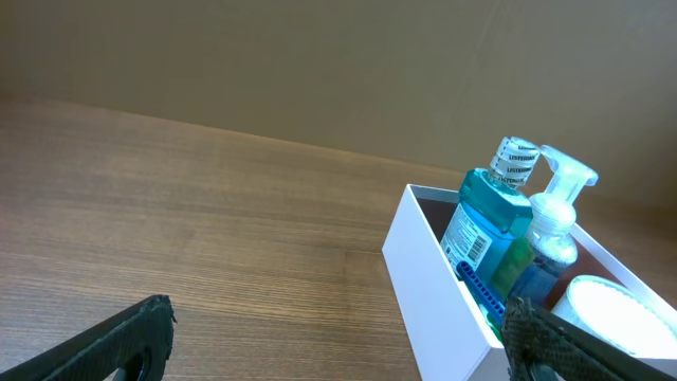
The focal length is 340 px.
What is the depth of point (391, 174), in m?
0.589
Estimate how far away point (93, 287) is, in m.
0.279
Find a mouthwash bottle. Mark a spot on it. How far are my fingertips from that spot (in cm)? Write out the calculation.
Where the fingertips would meet: at (335, 312), depth ≈ 9.5 cm
Mouthwash bottle: at (492, 215), depth ≈ 30.0 cm
Ahead = object depth - fingertip depth = 30.0 - 9.5 = 20.5 cm
Right of the fingertips ≈ 13.5 cm
Down from the fingertips ≈ -1.3 cm
Distance = √(ahead² + right² + down²) = √(20.5² + 13.5² + (-1.3)²) = 24.6 cm
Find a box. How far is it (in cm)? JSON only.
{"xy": [459, 352], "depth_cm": 22.6}
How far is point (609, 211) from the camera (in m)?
0.667
